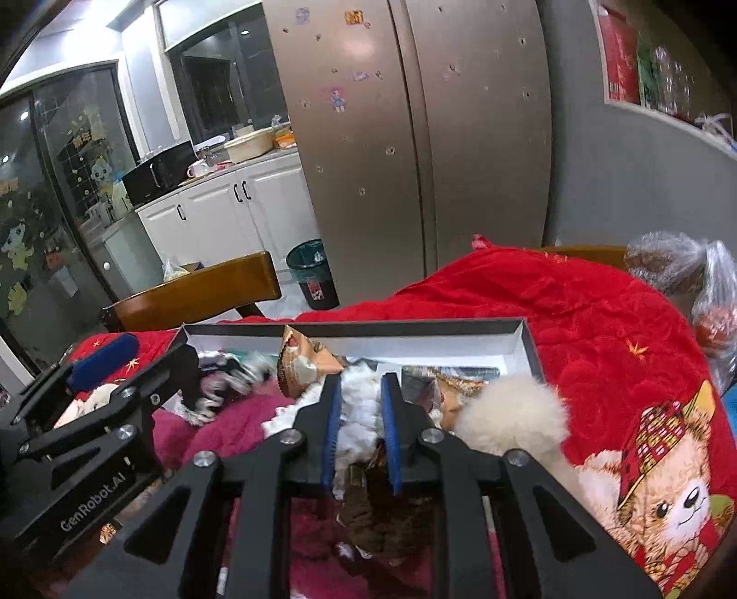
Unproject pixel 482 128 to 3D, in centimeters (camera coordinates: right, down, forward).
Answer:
(39.5, -58.3, 72.5)

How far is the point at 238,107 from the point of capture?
1.409 meters

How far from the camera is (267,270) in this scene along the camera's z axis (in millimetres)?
377

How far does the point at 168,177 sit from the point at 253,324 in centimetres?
169.6

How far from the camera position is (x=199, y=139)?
1.525 metres

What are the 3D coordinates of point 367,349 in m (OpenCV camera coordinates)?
(0.005, 0.032, 0.217)

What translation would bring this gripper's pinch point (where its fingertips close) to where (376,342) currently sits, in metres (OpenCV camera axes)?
(0.011, -0.011, 0.085)

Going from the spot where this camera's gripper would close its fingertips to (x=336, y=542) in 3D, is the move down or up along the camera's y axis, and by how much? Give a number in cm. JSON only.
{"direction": "down", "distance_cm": 6.6}

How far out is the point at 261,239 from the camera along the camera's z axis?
155.8 cm

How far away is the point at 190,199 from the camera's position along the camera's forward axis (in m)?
1.362

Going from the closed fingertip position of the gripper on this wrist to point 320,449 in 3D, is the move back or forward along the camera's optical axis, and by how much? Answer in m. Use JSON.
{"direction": "back", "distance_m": 0.053}

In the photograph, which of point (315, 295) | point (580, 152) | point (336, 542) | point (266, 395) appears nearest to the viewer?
point (336, 542)

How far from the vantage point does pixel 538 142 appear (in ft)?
2.329

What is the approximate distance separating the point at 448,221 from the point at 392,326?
0.886 m

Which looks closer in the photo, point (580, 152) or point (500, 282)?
point (500, 282)

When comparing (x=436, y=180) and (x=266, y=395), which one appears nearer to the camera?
(x=266, y=395)

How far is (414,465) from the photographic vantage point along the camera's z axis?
7.0cm

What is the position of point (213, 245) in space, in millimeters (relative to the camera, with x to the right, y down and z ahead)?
(-933, -393, 1594)

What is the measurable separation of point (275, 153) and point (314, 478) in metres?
1.491

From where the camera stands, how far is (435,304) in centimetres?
26.1

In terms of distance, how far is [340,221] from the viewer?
1.022m

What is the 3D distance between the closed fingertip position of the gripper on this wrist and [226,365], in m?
0.098

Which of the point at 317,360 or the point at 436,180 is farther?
the point at 436,180

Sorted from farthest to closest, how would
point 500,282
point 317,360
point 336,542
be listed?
1. point 500,282
2. point 317,360
3. point 336,542

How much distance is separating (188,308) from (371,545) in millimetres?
500

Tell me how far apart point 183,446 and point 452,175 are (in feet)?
3.254

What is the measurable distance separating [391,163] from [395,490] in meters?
0.956
